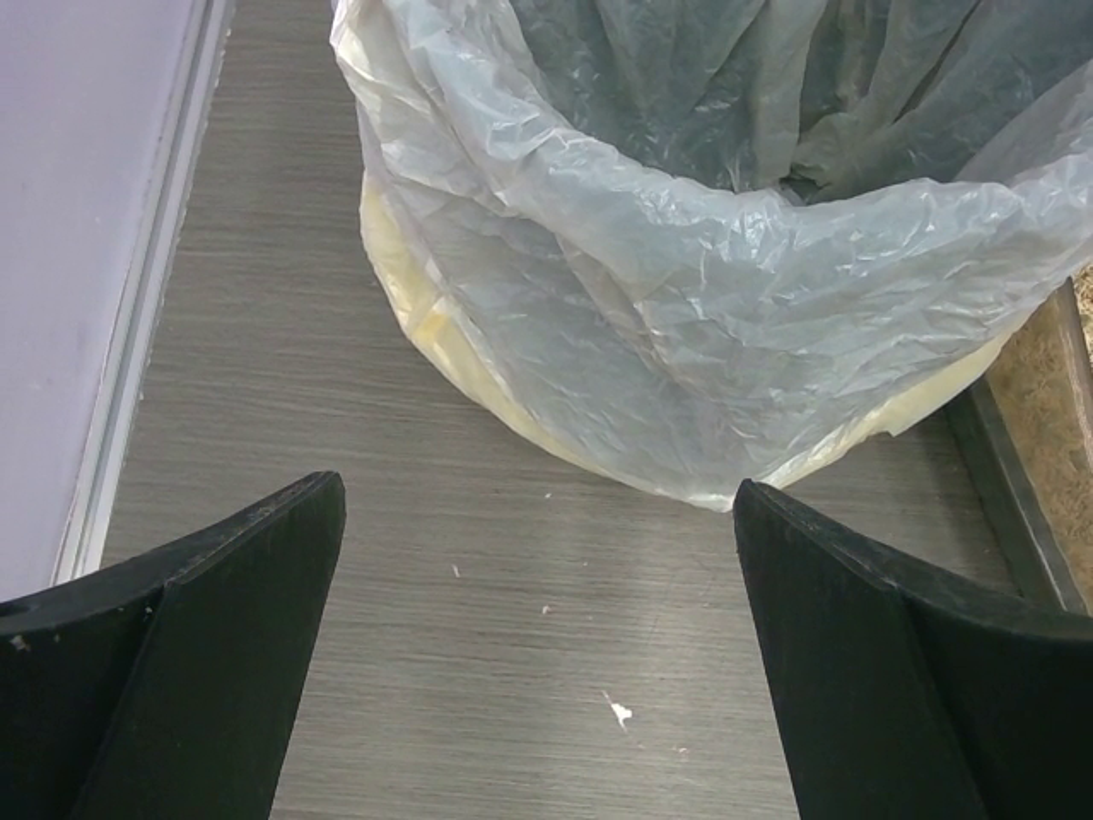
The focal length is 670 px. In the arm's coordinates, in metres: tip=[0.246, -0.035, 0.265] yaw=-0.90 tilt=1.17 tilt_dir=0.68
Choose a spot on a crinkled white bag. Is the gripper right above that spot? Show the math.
Crinkled white bag: pixel (689, 337)
Spot straight below the gripper: (553, 565)
Error right in the image ≈ 0.037 m
Error up in the image ≈ 0.038 m
Image right, in the arm's axes = (cos(yaw), sin(yaw)) = (cos(-0.90), sin(-0.90)) = (0.622, -0.783)
Image up, in the arm's axes = (-sin(yaw), cos(yaw)) = (0.783, 0.622)
Move = error right × image right + error up × image up = 0.037 × (0.622, -0.783) + 0.038 × (0.783, 0.622) = (0.053, -0.005) m
New position = tip + move = (0.246, -0.035) + (0.053, -0.005) = (0.299, -0.040) m
Length of the move = √(0.053² + (-0.005)²) = 0.053 m
Lined up (within 0.02 m)? 0.053 ≥ 0.02, so no
